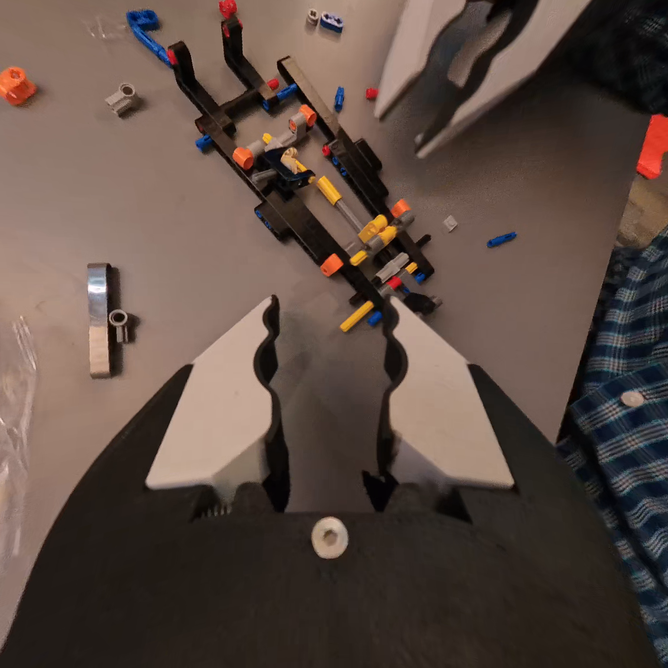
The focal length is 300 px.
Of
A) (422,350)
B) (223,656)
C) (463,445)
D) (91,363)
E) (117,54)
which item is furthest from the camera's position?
(117,54)

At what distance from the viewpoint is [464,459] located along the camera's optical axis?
66mm

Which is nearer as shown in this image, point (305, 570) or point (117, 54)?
point (305, 570)

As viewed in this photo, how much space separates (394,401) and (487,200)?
20.5cm

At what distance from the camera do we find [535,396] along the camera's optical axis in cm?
21.2

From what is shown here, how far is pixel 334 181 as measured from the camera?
18.6 cm

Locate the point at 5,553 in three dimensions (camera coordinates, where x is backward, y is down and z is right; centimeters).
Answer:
(-12.6, 9.3, -13.9)

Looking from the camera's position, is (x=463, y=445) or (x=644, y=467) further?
(x=644, y=467)

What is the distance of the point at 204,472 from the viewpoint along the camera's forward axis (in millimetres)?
63

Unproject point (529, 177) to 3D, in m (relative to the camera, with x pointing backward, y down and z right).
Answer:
(-0.232, -0.122, 0.152)

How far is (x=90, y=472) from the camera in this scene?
0.209 feet

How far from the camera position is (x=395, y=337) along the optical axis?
103 millimetres

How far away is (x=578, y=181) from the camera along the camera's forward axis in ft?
0.809

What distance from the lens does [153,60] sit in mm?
163

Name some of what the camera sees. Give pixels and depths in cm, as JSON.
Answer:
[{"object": "blue pin", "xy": [501, 239], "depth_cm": 21.2}, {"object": "orange bush", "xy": [331, 264], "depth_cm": 16.4}, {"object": "partly built lego assembly", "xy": [303, 220], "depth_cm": 16.8}, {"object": "blue bent beam", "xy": [142, 19], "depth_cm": 16.0}, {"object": "grey beam", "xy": [98, 320], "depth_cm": 13.8}, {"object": "plaid shirt", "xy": [639, 398], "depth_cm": 18.9}]

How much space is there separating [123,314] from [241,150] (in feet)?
0.335

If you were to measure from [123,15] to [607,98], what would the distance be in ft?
1.244

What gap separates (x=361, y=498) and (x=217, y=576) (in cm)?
14.2
